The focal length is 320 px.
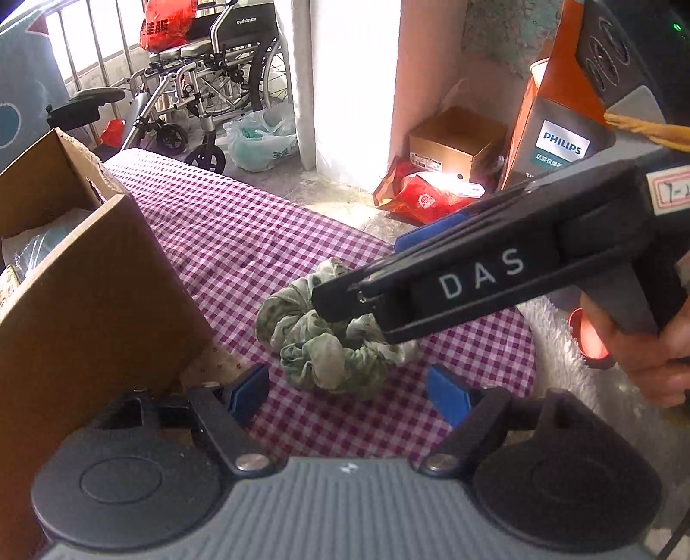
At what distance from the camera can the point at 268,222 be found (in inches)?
9.74

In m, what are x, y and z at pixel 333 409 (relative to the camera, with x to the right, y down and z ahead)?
(-0.008, 0.065, 0.164)

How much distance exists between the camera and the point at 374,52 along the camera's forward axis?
2.219 ft

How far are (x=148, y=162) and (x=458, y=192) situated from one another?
2.438 ft

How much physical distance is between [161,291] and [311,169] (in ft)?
3.552

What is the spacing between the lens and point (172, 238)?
0.242 m

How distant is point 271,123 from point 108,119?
3.147 ft

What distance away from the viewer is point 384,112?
0.805 m

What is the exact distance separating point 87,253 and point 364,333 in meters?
0.134

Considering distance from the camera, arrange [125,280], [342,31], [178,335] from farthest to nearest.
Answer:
[342,31] > [178,335] > [125,280]

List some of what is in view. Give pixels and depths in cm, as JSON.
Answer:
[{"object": "scrunchie", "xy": [332, 345], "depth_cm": 15.2}]

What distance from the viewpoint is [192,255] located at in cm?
23.0

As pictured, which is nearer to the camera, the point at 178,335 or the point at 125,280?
the point at 125,280

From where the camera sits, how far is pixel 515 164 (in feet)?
1.782

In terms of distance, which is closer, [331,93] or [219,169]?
[331,93]

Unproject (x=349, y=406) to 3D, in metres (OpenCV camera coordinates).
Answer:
(0.000, 0.063, 0.165)

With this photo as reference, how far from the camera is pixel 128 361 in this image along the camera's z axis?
13.9 cm

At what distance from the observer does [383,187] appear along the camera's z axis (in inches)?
37.17
